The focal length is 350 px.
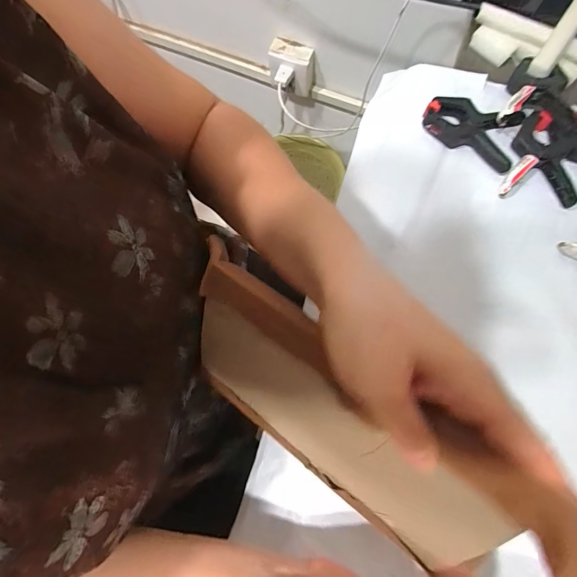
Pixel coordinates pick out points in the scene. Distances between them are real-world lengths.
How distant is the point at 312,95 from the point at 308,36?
122 millimetres

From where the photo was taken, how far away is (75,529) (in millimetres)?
190

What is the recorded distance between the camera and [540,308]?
360mm

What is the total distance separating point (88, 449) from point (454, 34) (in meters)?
0.77

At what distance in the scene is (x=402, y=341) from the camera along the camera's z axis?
0.16 metres

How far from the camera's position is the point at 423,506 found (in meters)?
0.21

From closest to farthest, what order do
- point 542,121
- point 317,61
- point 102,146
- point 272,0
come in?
1. point 102,146
2. point 542,121
3. point 272,0
4. point 317,61

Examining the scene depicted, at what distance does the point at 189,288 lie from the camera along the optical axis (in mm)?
240

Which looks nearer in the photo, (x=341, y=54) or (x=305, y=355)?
(x=305, y=355)

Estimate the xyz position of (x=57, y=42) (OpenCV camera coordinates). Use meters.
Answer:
(-0.107, -0.114, 0.165)

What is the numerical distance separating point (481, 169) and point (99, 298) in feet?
1.31

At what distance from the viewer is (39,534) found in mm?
172

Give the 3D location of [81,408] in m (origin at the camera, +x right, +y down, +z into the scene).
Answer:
(-0.103, 0.060, 0.177)

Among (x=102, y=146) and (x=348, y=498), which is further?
(x=348, y=498)

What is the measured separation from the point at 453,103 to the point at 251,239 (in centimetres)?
30.9

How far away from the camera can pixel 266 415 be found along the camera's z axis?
27.1cm

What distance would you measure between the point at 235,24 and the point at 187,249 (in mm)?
735

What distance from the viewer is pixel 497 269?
0.37 m

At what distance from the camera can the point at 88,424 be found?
0.19m

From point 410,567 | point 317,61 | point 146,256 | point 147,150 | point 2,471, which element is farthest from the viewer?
point 317,61

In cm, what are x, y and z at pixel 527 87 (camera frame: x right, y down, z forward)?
(25.2, -21.1, 37.3)

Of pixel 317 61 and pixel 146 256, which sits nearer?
pixel 146 256

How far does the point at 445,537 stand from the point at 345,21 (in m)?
0.71
